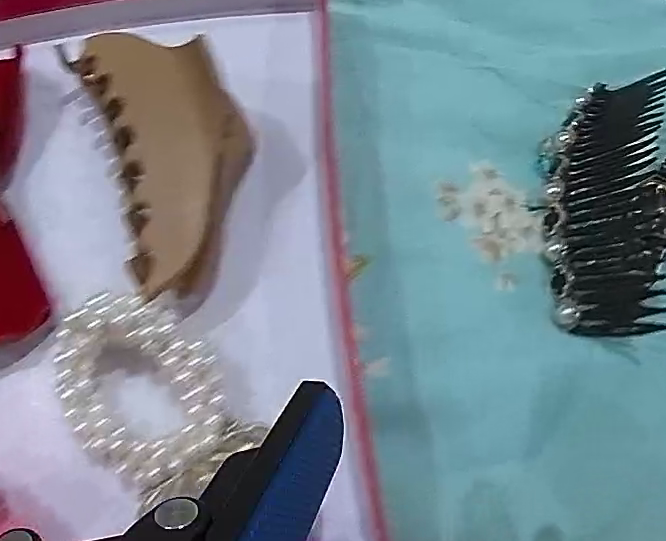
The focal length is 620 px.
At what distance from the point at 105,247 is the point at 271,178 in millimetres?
67

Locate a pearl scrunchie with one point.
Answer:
(144, 395)

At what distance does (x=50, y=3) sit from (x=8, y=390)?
0.159 meters

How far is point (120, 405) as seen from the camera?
19.2 centimetres

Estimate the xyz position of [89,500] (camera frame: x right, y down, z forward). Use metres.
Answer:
(-0.085, 0.075, 0.185)

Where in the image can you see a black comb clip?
(614, 205)

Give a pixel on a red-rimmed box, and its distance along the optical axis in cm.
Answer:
(286, 212), 20.4 cm

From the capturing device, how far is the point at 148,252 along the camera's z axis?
0.189 metres

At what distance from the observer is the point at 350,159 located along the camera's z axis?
0.203 m

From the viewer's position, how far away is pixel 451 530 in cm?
15.6

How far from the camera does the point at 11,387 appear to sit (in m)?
0.197

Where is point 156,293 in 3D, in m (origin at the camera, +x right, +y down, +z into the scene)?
(-0.055, 0.007, 0.185)

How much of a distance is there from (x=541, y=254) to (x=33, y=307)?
0.172 metres

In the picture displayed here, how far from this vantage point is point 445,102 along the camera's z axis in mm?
204

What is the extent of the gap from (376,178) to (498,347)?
67 mm

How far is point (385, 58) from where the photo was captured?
0.704 ft

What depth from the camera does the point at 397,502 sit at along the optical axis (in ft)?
0.531
